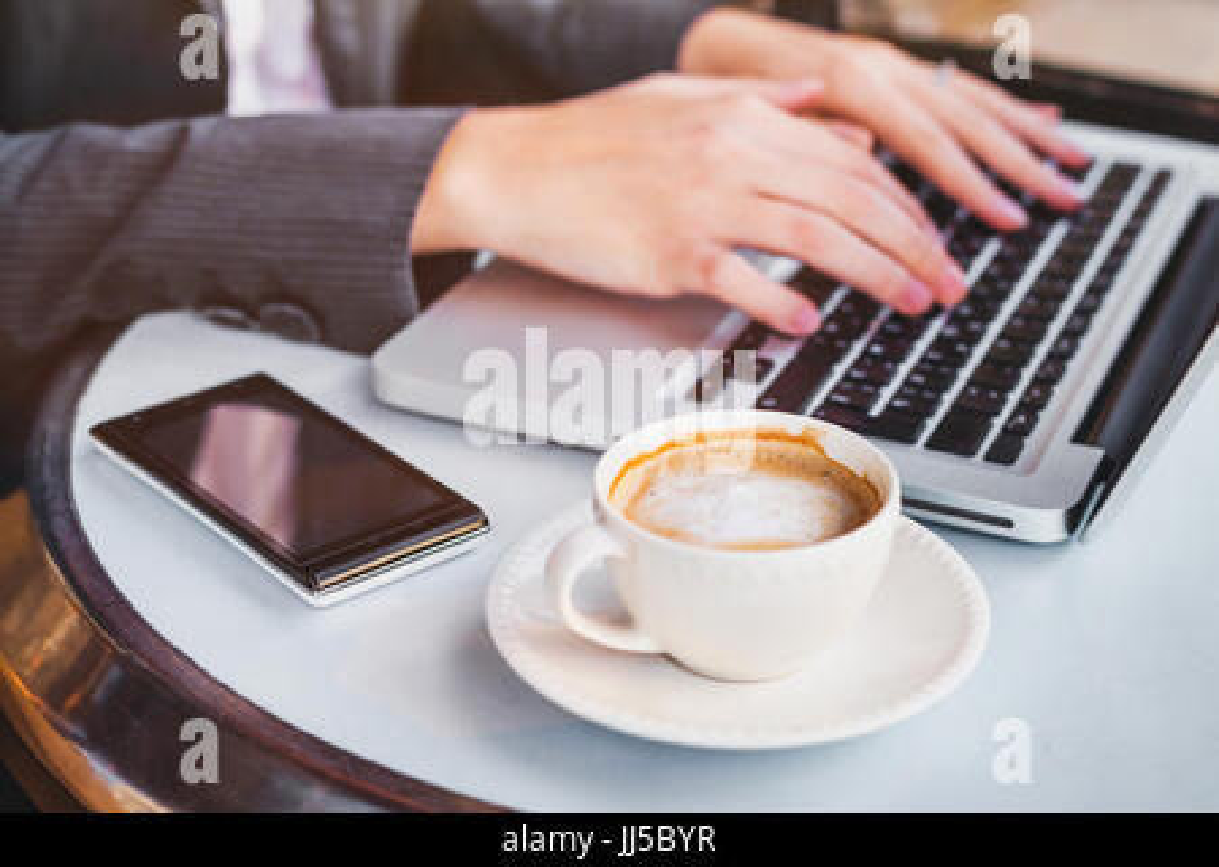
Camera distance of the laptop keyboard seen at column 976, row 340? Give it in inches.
It's about 30.0 in away.
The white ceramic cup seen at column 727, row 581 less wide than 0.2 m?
yes
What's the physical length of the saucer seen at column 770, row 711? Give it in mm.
It measures roughly 143 mm.
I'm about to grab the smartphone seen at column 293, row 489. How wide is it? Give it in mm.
The smartphone seen at column 293, row 489: about 56 mm.
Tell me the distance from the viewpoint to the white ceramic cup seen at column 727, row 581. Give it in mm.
Depth: 559 mm.
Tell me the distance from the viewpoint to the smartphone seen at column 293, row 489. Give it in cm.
About 66.6 cm from the camera.
